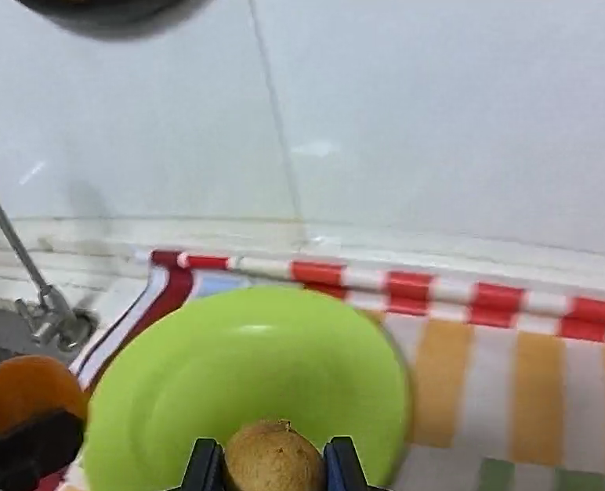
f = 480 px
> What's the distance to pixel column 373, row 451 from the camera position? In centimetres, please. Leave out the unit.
25.8
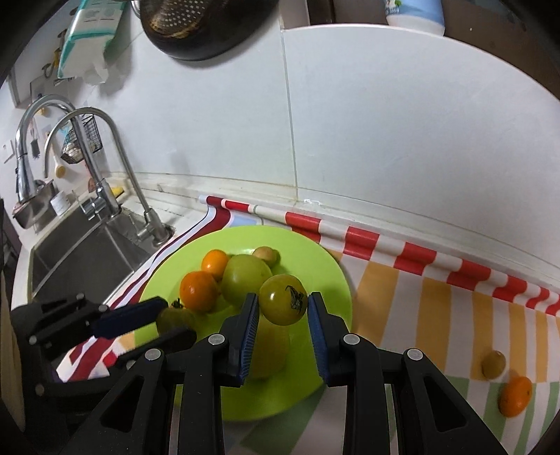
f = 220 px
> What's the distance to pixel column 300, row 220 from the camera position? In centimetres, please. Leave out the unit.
24.7
